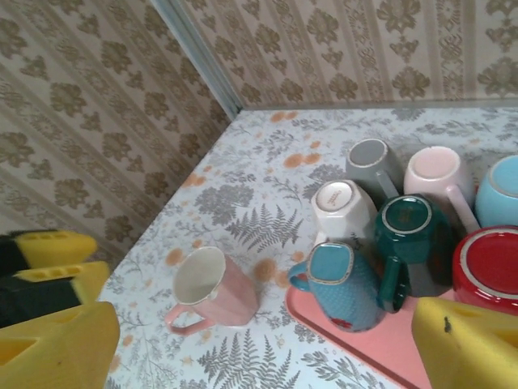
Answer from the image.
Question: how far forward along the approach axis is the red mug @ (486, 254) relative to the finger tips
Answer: ~0.165 m

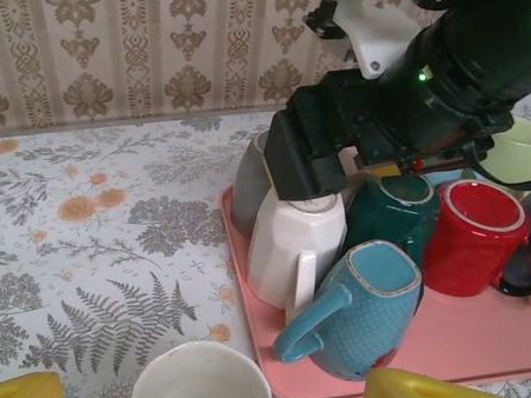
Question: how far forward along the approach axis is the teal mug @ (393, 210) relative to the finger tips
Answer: ~0.276 m

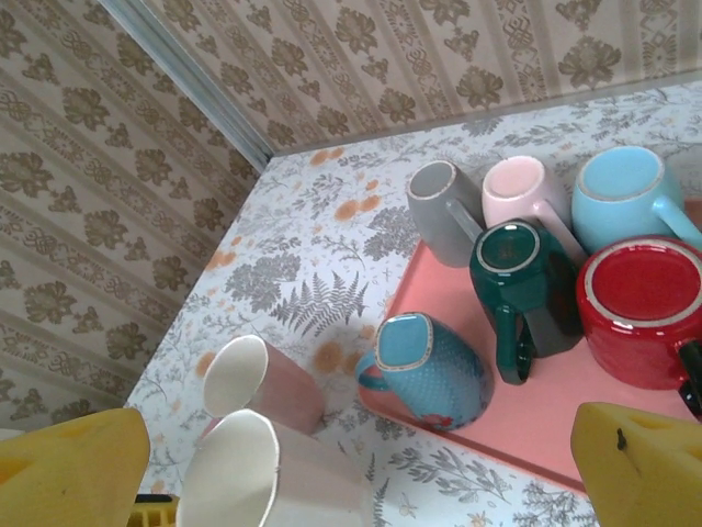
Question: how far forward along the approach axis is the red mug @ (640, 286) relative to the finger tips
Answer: ~0.181 m

